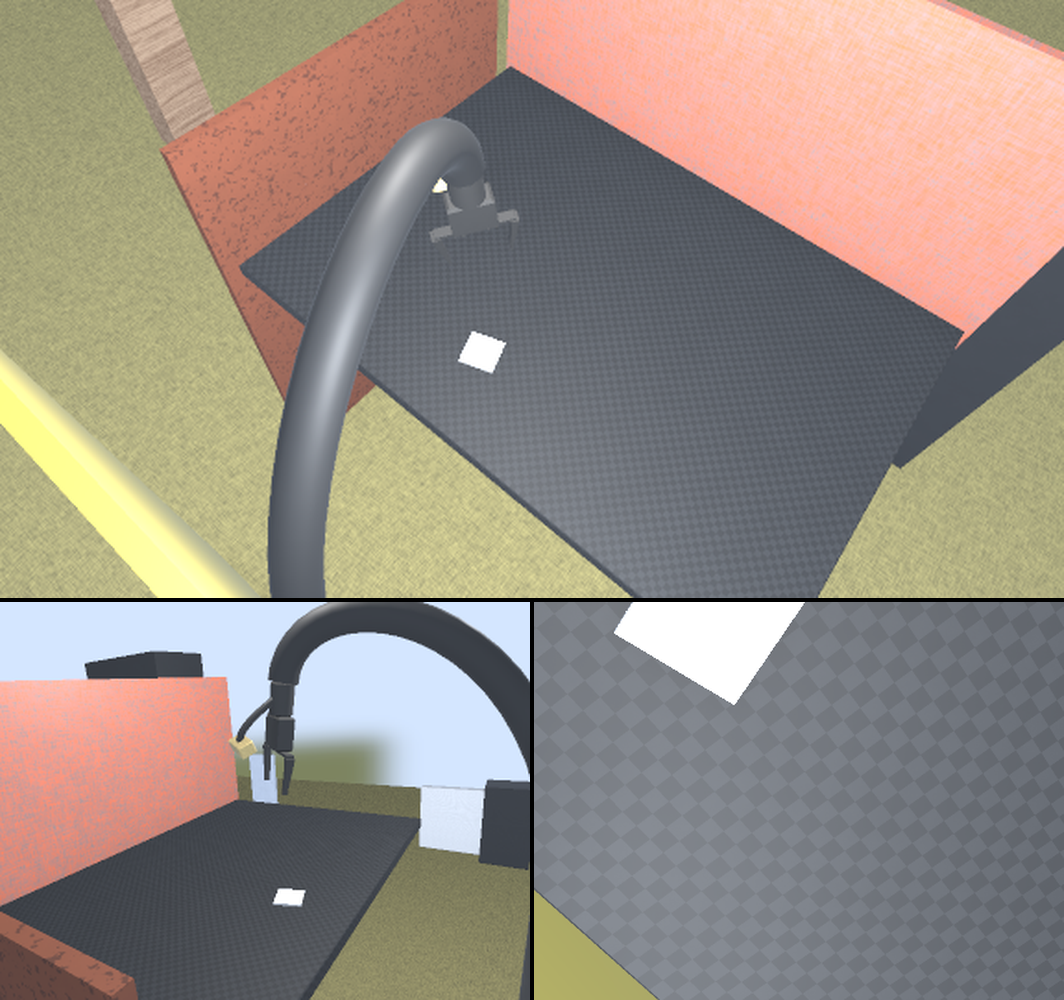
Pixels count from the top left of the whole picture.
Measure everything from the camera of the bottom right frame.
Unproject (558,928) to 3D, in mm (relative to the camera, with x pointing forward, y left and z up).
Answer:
(1128, 341, -180)

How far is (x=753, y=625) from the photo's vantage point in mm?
337

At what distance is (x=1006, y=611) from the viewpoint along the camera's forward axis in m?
0.36

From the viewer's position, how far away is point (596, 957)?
117.2 cm

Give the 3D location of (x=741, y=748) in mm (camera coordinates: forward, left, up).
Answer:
(367, 27, 24)

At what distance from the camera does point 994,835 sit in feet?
1.35

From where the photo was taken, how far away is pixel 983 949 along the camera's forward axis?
1.463 feet

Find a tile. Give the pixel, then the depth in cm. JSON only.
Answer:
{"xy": [712, 607], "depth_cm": 33.0}

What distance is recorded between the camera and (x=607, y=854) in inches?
14.95

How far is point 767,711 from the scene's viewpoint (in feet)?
1.18

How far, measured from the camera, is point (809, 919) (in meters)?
0.42

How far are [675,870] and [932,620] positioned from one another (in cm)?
17.2
